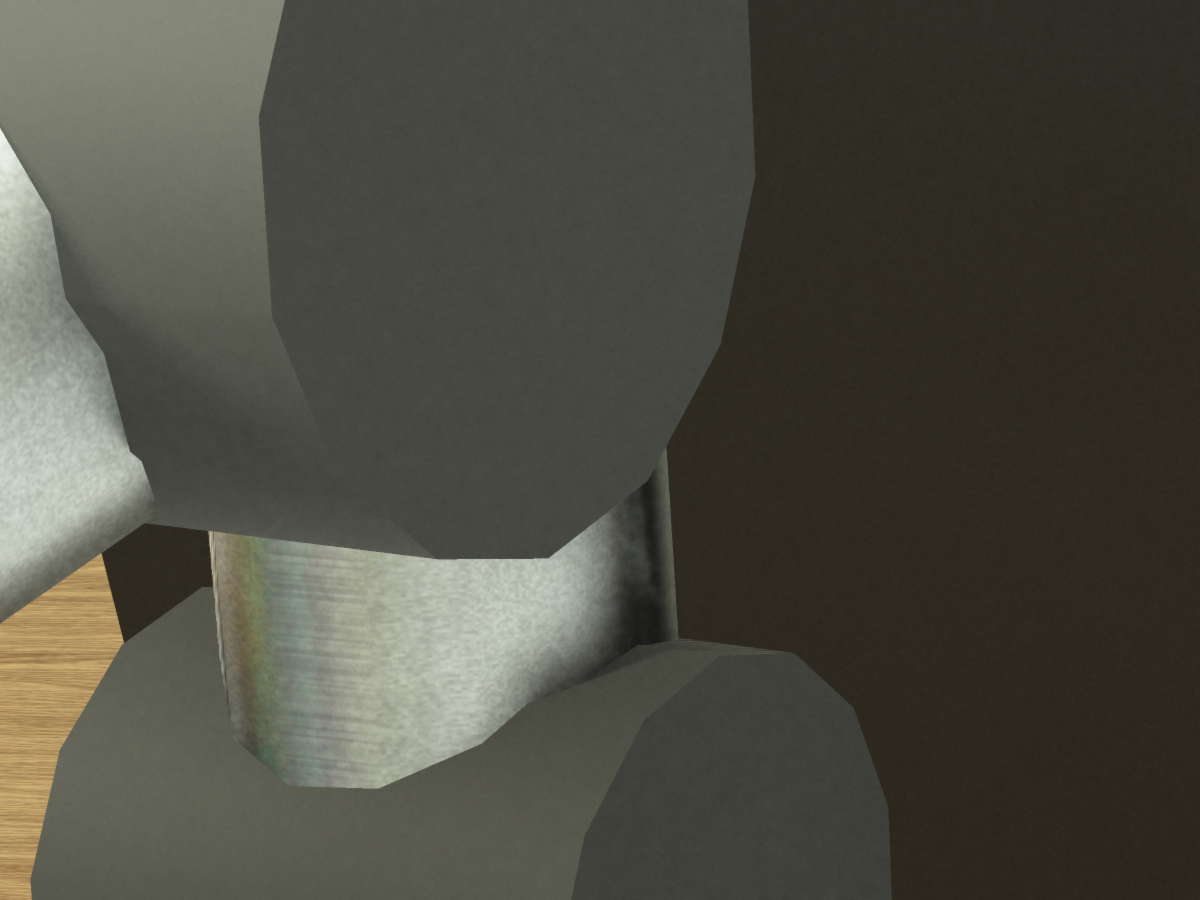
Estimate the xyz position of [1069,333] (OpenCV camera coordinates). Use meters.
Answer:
(0.136, -0.034, 1.321)

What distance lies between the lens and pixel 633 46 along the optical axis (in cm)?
61.2

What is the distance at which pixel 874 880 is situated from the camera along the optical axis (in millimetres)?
853

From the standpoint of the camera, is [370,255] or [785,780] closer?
[370,255]

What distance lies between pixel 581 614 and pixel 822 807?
6.7 centimetres

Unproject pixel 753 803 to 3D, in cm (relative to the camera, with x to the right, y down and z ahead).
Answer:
(2.7, 6.3, 81.6)

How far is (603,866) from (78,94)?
0.822ft

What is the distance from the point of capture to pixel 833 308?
134.7 centimetres

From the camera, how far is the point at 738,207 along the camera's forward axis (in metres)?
0.636

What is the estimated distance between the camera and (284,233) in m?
0.555

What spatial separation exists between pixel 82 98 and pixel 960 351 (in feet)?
2.594

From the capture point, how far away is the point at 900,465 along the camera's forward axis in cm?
136.2

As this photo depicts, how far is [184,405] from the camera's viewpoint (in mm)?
574

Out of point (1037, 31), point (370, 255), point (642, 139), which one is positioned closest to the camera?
point (370, 255)

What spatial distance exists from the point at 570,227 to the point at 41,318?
0.245ft

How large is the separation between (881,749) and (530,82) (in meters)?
0.834

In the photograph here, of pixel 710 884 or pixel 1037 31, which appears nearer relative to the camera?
pixel 710 884

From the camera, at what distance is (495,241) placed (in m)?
0.590

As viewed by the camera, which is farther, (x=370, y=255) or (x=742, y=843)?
(x=742, y=843)

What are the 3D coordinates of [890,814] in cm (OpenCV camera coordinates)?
(9.0, 11.3, 141.9)

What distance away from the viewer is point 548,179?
0.599 m

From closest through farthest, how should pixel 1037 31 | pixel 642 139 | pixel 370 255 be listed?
pixel 370 255 → pixel 642 139 → pixel 1037 31

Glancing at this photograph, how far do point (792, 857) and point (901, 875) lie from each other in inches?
23.85
